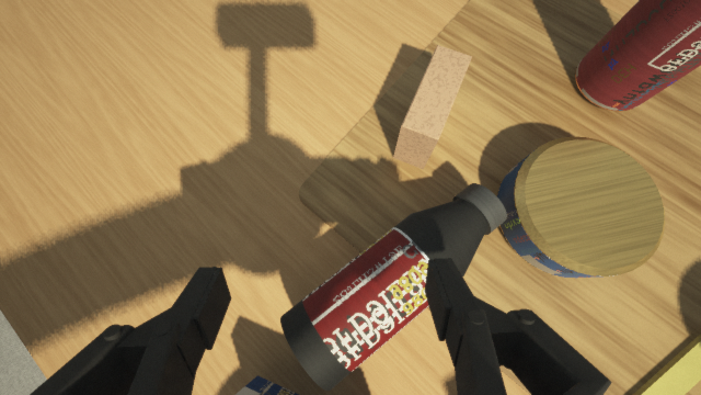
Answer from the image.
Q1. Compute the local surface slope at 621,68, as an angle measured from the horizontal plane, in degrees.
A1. About 90°

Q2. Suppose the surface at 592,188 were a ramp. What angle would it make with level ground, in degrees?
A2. About 0°

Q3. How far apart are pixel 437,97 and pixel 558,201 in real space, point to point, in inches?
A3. About 4 inches

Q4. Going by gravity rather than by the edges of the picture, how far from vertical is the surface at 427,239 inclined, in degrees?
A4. About 76°

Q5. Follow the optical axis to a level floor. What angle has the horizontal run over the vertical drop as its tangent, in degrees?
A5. About 16°

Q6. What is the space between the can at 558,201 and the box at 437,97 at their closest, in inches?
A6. About 2 inches

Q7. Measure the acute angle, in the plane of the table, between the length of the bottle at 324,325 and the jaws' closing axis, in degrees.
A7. About 36°

